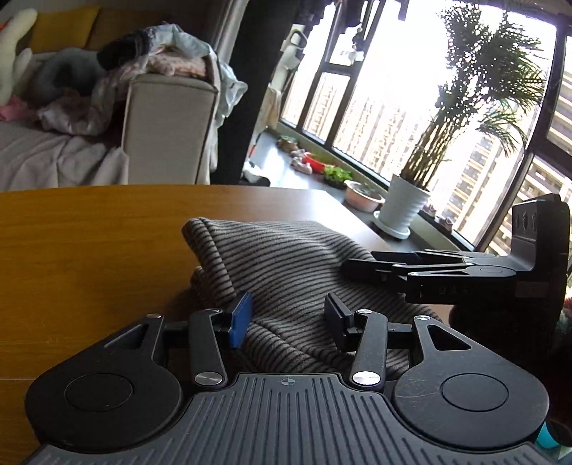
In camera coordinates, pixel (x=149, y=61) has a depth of 0.52 m.
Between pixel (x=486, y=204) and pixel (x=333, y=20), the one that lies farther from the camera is pixel (x=333, y=20).
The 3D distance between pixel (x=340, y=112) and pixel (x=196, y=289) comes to 3.01 m.
